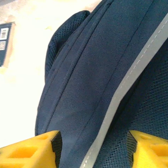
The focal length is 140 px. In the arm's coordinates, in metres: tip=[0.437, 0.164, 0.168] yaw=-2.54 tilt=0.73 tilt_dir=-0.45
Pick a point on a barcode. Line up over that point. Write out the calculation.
Barcode: at (3, 33)
Spot straight below the gripper: (111, 129)
Gap right in the image ≈ -0.335 m
Gap up in the image ≈ 0.228 m
Image right, in the arm's axes = (cos(yaw), sin(yaw)) = (cos(-2.54), sin(-2.54)) = (-0.824, -0.566)
Image up, in the arm's axes = (-sin(yaw), cos(yaw)) = (0.566, -0.824)
Move = gap right × image right + gap up × image up = -0.335 × (-0.824, -0.566) + 0.228 × (0.566, -0.824) = (0.405, 0.002) m
Target = tip + move = (0.437, 0.164) + (0.405, 0.002) = (0.842, 0.166) m
Length of the move = √(0.405² + 0.002²) = 0.405 m
Lined up already (within 0.02 m)? 0.405 ≥ 0.02, so no
